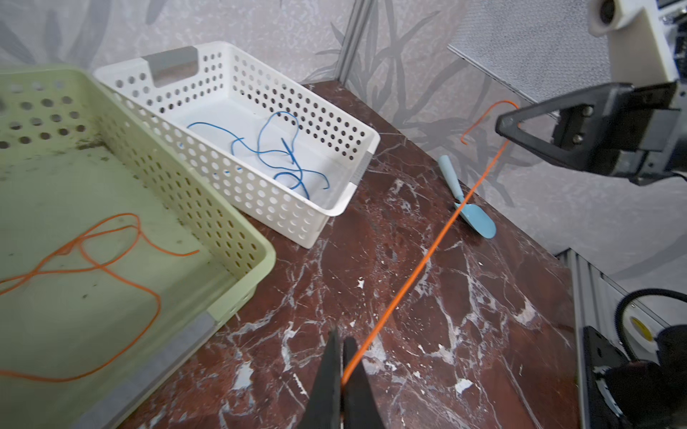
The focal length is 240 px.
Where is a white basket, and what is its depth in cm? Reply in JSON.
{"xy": [232, 94], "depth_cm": 43.6}
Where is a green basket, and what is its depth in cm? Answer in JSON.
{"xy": [87, 166], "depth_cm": 27.3}
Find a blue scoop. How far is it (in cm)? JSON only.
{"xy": [478, 219], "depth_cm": 48.3}
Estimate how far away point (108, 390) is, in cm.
17.8
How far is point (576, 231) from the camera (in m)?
0.552
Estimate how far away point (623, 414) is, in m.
0.314
